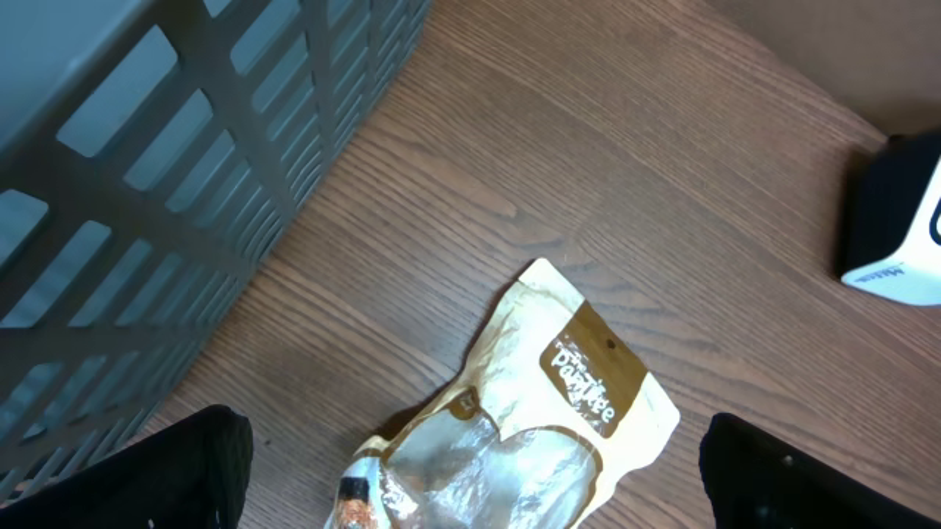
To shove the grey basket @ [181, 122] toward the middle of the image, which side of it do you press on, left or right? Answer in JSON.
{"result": "left"}
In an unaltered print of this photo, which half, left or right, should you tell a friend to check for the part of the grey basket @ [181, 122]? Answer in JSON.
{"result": "left"}
